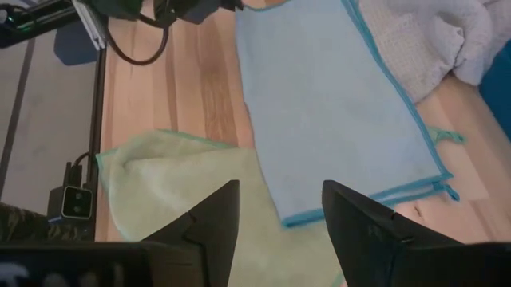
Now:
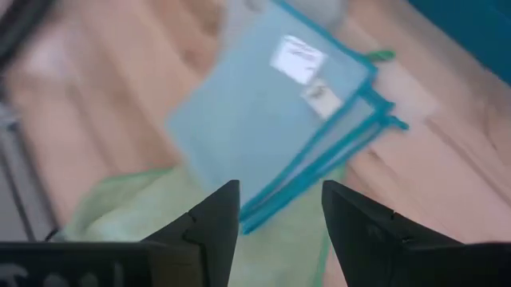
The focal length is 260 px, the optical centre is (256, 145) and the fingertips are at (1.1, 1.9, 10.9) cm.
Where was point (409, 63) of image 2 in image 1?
[474, 153]
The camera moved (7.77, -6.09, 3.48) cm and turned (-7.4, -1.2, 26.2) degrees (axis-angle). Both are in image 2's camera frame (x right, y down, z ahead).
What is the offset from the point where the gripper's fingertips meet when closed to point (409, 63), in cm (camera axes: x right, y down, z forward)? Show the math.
In image 1: (474, 153)
Lens distortion: small
Without the rotation = (474, 153) rotated by (7.4, 1.2, -26.2) degrees = (462, 17)
Parallax in x = 462 − 409 = 53 px
Pixels from centre = 462 − 256 = 206 px
Depth = (focal length × move right − pixels from centre × move ahead) / parallax = (260 × 7.77 − 206 × 3.48) / 53 = (2020.2 − 716.88) / 53 = 1303.32 / 53 = 24.6 cm
Right of the camera ≈ 14.8 cm
Down from the camera ≈ -7.8 cm
From the fingertips = (right, down, depth) − fingertips = (14.8, -7.8, 24.6) − (1.1, 1.9, 10.9) = (13.7, -9.7, 13.7) cm
Is that point where the fingertips would close? no
